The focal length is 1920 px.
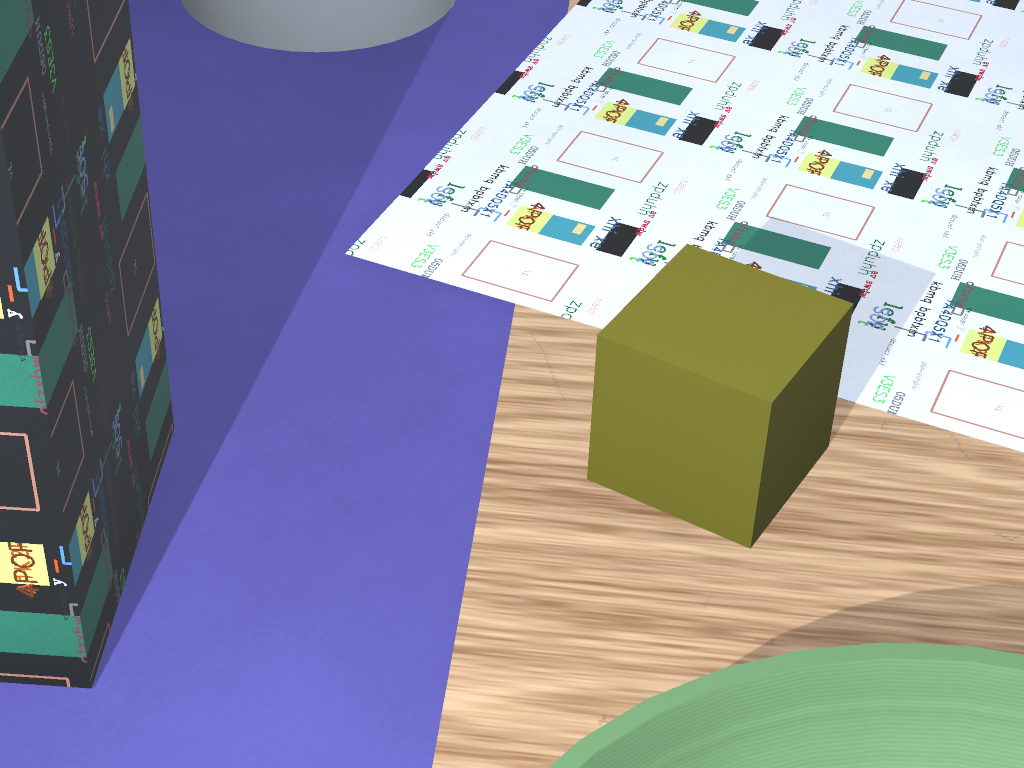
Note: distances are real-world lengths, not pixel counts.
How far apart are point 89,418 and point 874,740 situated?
0.427 feet

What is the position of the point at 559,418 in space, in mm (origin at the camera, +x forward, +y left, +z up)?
(371, -9, -7)

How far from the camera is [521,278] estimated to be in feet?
1.334

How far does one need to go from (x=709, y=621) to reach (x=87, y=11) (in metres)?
0.144

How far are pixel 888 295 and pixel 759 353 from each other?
3.23 inches

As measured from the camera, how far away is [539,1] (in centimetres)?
50.8

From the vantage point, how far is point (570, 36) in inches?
19.28

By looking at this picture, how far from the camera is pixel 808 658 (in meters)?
0.271

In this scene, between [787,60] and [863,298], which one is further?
[787,60]

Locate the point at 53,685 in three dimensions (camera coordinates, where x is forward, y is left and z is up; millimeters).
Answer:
(315, 75, -50)

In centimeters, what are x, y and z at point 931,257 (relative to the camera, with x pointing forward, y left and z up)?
(41.7, -9.1, 2.8)

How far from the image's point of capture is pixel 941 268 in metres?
0.414

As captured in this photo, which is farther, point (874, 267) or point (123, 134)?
point (874, 267)

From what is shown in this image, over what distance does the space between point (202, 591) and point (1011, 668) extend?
0.140m

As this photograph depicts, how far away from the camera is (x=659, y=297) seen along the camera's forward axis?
0.345 metres

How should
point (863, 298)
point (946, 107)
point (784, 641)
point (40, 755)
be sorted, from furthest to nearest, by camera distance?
1. point (946, 107)
2. point (863, 298)
3. point (784, 641)
4. point (40, 755)

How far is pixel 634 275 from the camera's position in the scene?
40.9 centimetres

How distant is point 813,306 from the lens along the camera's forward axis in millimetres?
345

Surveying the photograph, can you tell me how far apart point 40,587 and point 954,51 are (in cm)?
29.0

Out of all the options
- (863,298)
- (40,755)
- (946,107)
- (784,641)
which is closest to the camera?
(40,755)

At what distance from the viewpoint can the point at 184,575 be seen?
13.26 inches

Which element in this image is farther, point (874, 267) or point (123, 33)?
point (874, 267)

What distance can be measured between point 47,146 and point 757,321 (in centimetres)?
13.2
